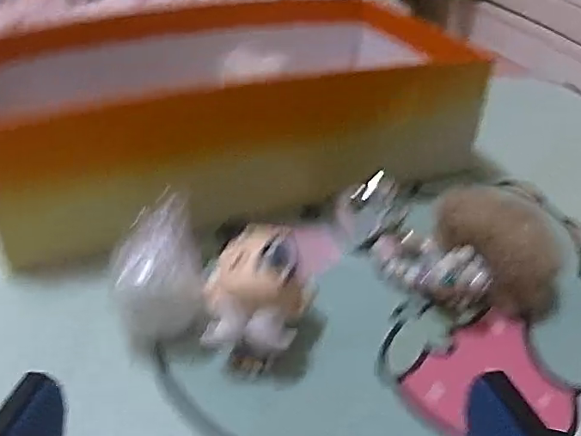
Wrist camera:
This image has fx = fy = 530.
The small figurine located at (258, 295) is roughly 0.03 meters across.
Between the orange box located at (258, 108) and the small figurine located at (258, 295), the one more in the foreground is the small figurine.
